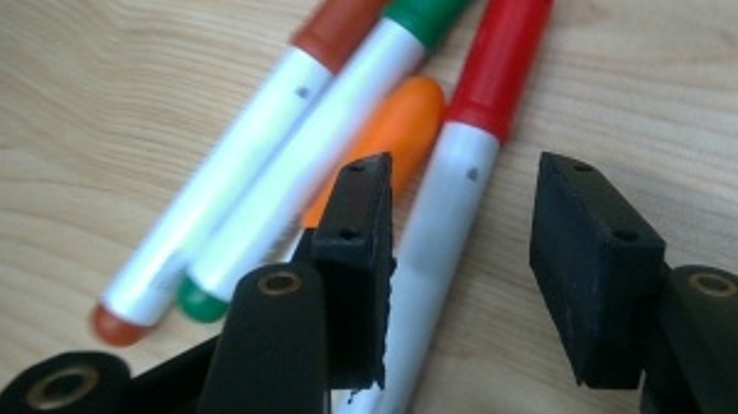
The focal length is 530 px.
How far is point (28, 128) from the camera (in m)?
0.17
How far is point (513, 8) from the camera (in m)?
0.13
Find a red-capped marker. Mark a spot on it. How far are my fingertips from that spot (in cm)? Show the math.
Where the fingertips would meet: at (453, 206), depth ≈ 11.2 cm
Red-capped marker: at (479, 118), depth ≈ 12.5 cm
Ahead = object depth - fingertip depth = 12.5 - 11.2 = 1.3 cm
Right of the fingertips ≈ 0.7 cm
Down from the fingertips ≈ -2.0 cm
Straight-line distance = √(ahead² + right² + down²) = √(1.3² + 0.7² + (-2.0)²) = 2.5 cm
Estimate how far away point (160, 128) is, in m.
0.16
